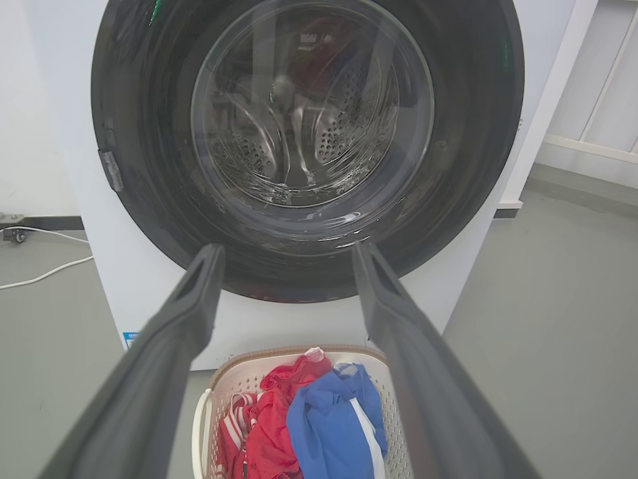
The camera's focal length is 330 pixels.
* **the spot at pixel (4, 26) camera distance (metres):** 0.689
* **the spot at pixel (273, 132) camera distance (metres):** 0.433
* **the spot at pixel (79, 54) camera distance (metres):** 0.313
* **the spot at pixel (634, 263) camera distance (metres):** 1.123
* **the spot at pixel (63, 118) camera distance (metres):** 0.340
* **the spot at pixel (223, 413) camera distance (metres):** 0.511
